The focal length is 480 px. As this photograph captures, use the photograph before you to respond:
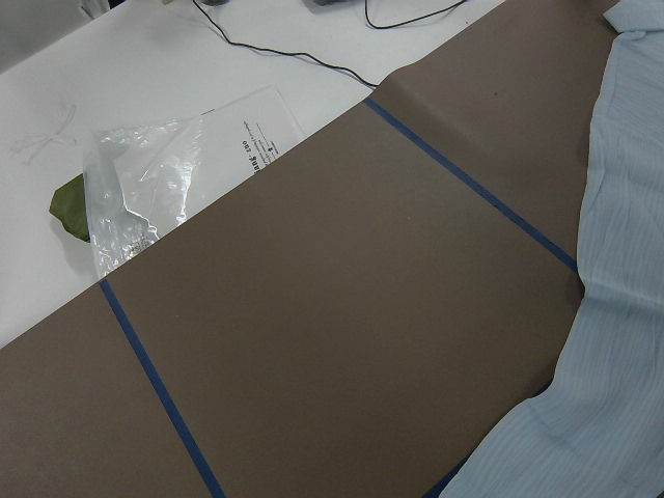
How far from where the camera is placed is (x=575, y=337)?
0.45 meters

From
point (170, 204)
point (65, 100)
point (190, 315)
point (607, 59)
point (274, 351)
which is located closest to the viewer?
point (274, 351)

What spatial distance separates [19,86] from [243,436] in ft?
2.88

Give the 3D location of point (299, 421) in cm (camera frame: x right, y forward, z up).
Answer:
(-3.1, 45.3, -15.9)

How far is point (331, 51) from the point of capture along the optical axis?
0.85 metres

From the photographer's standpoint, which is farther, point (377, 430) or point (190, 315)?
point (190, 315)

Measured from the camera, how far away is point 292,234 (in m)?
0.55

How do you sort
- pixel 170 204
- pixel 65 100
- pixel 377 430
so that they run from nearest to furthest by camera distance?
pixel 377 430
pixel 170 204
pixel 65 100

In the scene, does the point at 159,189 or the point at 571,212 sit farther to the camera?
the point at 159,189

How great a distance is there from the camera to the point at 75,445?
18.66 inches

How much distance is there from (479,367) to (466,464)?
0.283ft

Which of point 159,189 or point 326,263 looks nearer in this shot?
point 326,263

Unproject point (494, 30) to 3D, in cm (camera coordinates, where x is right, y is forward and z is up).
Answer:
(22.2, 66.2, 30.4)

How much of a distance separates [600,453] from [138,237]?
0.59 m

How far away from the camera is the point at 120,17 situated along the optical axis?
100.6 cm

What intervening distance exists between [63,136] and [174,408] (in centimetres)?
61.4

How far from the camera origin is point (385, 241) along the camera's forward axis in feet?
1.74

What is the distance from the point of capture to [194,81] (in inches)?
34.30

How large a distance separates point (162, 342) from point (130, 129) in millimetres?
426

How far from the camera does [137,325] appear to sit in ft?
1.74

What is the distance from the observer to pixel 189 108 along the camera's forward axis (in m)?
0.84

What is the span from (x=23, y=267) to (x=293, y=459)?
1.796ft

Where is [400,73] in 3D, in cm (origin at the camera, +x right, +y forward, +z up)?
(9.2, 64.8, 24.0)
